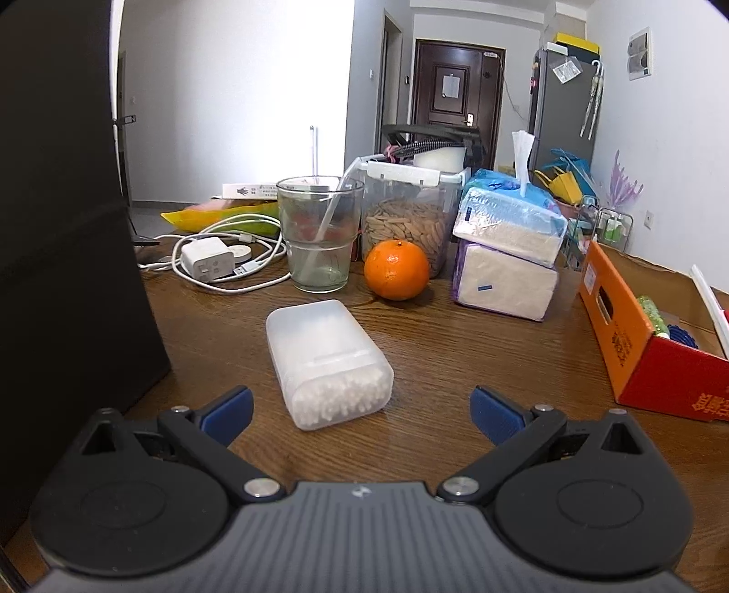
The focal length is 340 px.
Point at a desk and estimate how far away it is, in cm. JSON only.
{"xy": [455, 346], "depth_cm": 27.9}
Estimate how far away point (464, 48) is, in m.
3.326
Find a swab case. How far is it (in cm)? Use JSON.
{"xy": [329, 362], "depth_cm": 19.7}
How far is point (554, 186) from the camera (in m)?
2.148
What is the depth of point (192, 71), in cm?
235.0
